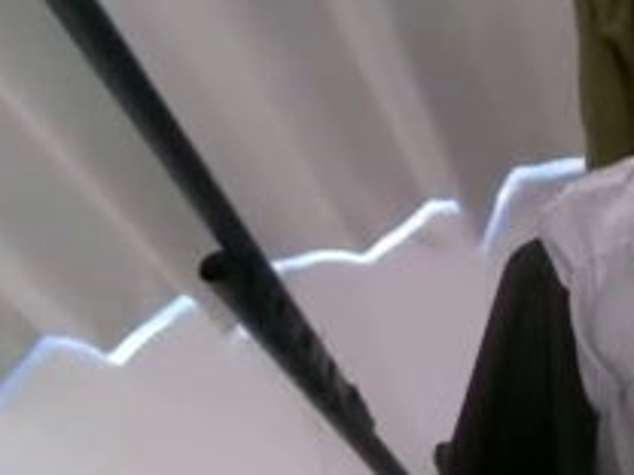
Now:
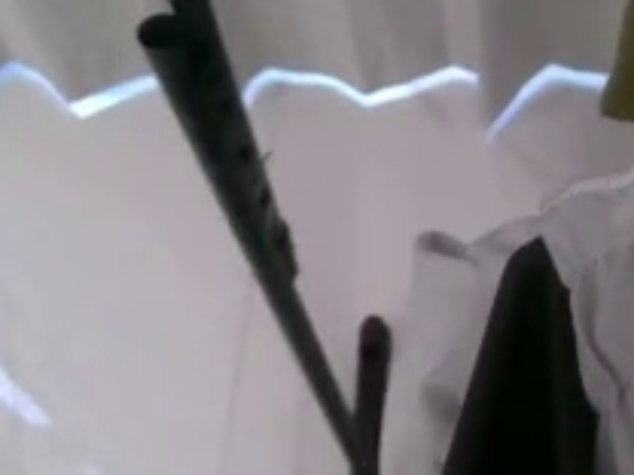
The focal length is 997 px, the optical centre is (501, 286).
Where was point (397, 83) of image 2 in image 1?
[387, 233]
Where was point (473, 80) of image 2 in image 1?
[453, 206]
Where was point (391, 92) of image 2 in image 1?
[385, 243]
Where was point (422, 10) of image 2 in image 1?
[387, 163]
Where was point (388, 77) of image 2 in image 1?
[377, 231]
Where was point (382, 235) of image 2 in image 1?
[422, 369]
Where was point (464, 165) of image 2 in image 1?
[471, 282]
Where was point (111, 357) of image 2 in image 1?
out of view
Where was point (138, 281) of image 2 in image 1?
out of view
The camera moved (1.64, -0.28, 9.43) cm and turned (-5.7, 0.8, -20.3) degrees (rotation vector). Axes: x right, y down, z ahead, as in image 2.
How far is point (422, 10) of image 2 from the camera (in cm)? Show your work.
In image 1: (387, 163)
Lens distortion: small
With the camera's turn undone = (387, 163) rotated by (5.7, -0.8, 20.3) degrees = (439, 27)
Shift in x = 439 - 422 = 17 px
Pixels from centre = 439 - 501 = -62 px
Depth = (focal length · move right - pixels from centre · move ahead) / shift = (997 · 1.64 - (-62) · 9.43) / 17 = (1635.08 - (-584.66)) / 17 = 2219.74 / 17 = 130.6 cm
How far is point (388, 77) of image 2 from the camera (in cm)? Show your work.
In image 1: (377, 231)
Lens distortion: small
With the camera's turn undone = (377, 231) rotated by (5.7, -0.8, 20.3) degrees = (406, 90)
Shift in x = 406 - 388 = 18 px
Pixels from centre = 406 - 501 = -95 px
Depth = (focal length · move right - pixels from centre · move ahead) / shift = (997 · 1.64 - (-95) · 9.43) / 18 = (1635.08 - (-895.85)) / 18 = 2530.93 / 18 = 140.6 cm
